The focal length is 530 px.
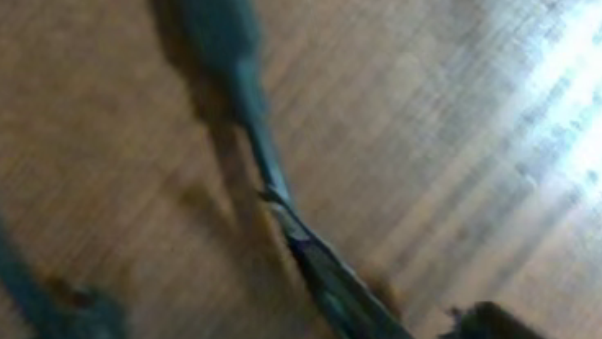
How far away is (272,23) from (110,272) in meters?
0.056

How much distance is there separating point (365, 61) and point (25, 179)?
0.067 meters

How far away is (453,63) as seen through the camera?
0.350 feet

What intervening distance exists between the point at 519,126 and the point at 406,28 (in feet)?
0.106

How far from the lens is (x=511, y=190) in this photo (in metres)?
0.113

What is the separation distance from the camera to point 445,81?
107 millimetres

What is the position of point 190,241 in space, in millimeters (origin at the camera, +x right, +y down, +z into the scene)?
(-21, 14, 103)

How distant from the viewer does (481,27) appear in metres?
0.106

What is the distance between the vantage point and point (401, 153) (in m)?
0.108

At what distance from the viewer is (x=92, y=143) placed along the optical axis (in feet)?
0.320

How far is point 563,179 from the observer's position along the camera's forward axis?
4.53 inches

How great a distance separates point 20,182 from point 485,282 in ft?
0.312

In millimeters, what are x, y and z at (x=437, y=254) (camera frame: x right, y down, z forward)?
(29, 18, 113)

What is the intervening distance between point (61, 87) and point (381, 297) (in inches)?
2.94

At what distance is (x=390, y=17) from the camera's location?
103 millimetres

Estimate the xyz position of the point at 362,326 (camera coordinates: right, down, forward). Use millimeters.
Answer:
(12, 31, 107)

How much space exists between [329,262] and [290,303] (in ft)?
0.044

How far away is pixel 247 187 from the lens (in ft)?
0.340
